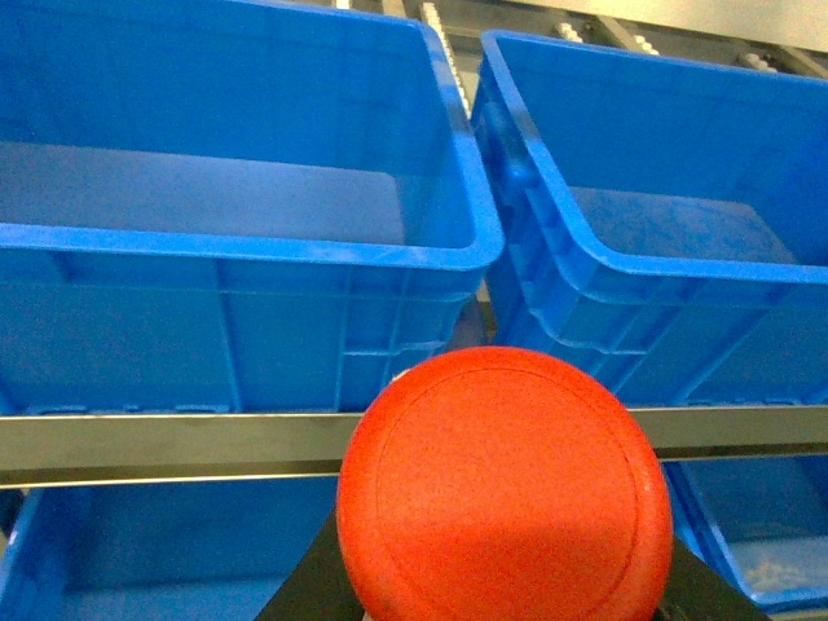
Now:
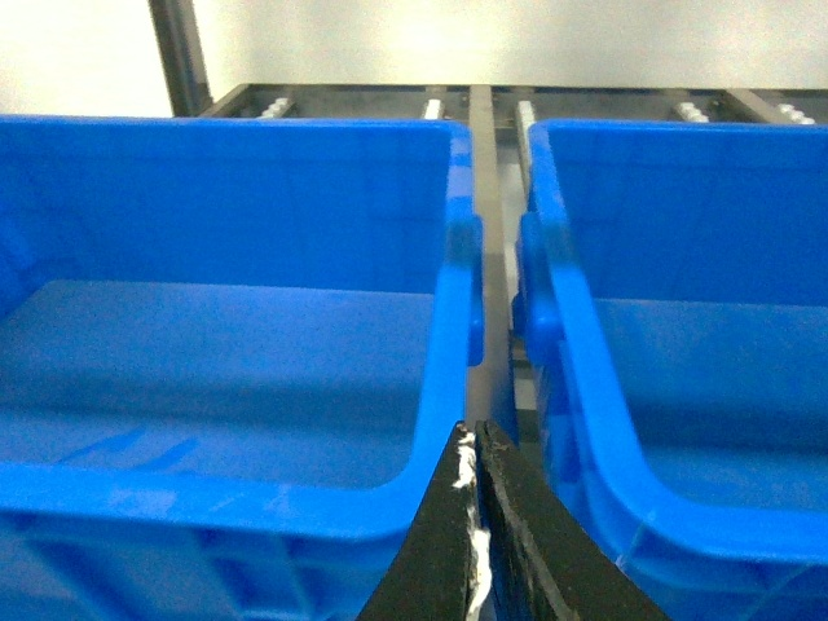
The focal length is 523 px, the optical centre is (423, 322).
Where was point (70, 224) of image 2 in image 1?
[28, 81]
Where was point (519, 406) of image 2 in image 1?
hidden
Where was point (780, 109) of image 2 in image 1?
[636, 39]
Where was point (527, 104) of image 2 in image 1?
[431, 6]
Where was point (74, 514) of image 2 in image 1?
[293, 260]
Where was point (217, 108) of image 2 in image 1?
out of view
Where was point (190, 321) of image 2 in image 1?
[168, 187]
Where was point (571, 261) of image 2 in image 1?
[534, 136]
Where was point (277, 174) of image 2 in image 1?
[261, 51]
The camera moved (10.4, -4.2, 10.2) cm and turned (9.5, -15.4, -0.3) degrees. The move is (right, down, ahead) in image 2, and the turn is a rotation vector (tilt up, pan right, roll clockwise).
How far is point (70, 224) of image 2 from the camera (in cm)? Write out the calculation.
Same point in image 1: (28, 81)
Lens distortion: small
With the camera's turn undone = (28, 81) rotated by (-9.5, 15.4, 0.3) degrees = (230, 203)
Parallax in x = 230 - 70 = 160 px
Pixels from centre = 230 - 423 = -193 px
Depth = (focal length * move right - pixels from centre * move ahead) / parallax = (523 * 10.4 - (-193) * 10.2) / 160 = (5439.2 - (-1968.6)) / 160 = 7407.8 / 160 = 46.3 cm
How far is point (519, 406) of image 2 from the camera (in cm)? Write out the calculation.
Same point in image 1: hidden, so can't triangulate
Depth: about 36.8 cm
